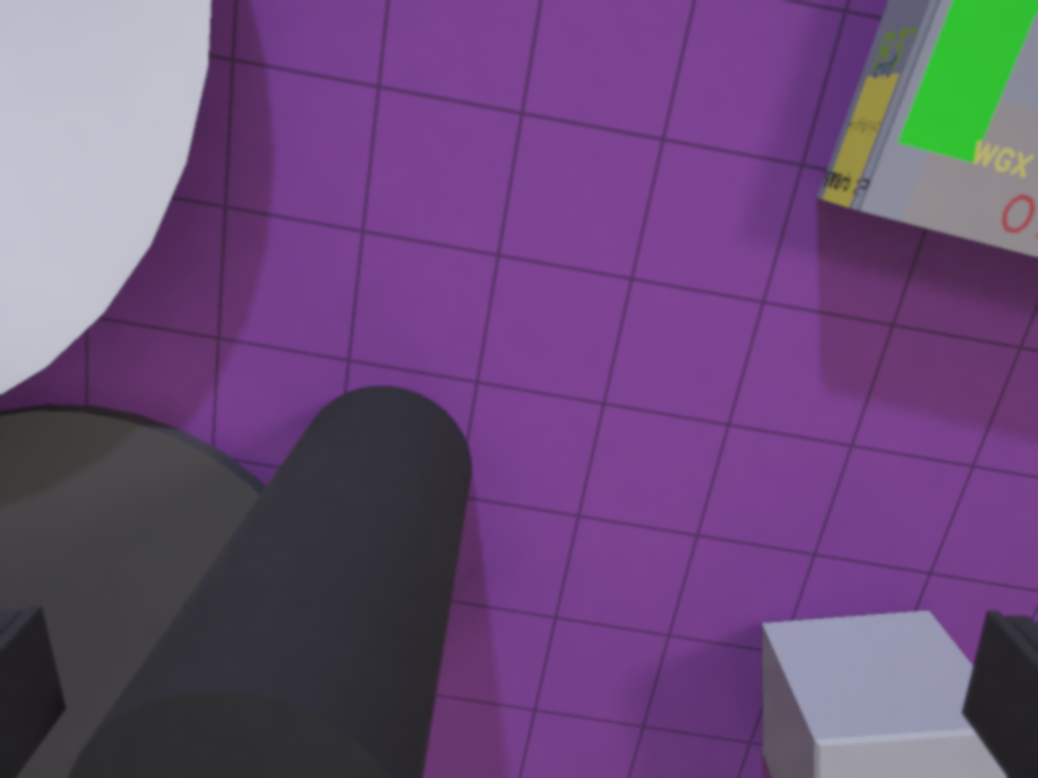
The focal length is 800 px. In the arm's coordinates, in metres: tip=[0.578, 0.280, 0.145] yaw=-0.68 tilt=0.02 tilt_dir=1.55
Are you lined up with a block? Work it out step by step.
Block: at (868, 701)
Where the gripper would land: (521, 422)
Gap right in the image ≈ 0.065 m
Gap up in the image ≈ -0.045 m
Image right, in the arm's axes = (cos(yaw), sin(yaw)) = (cos(-0.68), sin(-0.68)) = (0.778, -0.629)
Image up, in the arm's axes = (-sin(yaw), cos(yaw)) = (0.629, 0.778)
Move = gap right × image right + gap up × image up = 0.065 × (0.778, -0.629) + (-0.045) × (0.629, 0.778) = (0.022, -0.076) m
Goal = tip + move = (0.578, 0.280) + (0.022, -0.076) = (0.600, 0.204) m
Length of the move = √(0.022² + (-0.076)²) = 0.079 m
Lined up (within 0.02 m)? 0.079 ≥ 0.02, so no
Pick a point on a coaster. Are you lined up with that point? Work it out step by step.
Coaster: at (106, 545)
Where the gripper would land: (521, 422)
Gap right in the image ≈ -0.087 m
Gap up in the image ≈ -0.027 m
Image right, in the arm's axes = (cos(yaw), sin(yaw)) = (cos(-0.68), sin(-0.68)) = (0.778, -0.629)
Image up, in the arm's axes = (-sin(yaw), cos(yaw)) = (0.629, 0.778)
Move = gap right × image right + gap up × image up = -0.087 × (0.778, -0.629) + (-0.027) × (0.629, 0.778) = (-0.085, 0.034) m
Goal = tip + move = (0.578, 0.280) + (-0.085, 0.034) = (0.493, 0.314) m
Length of the move = √((-0.085)² + 0.034²) = 0.092 m
Lined up (within 0.02 m)? 0.092 ≥ 0.02, so no
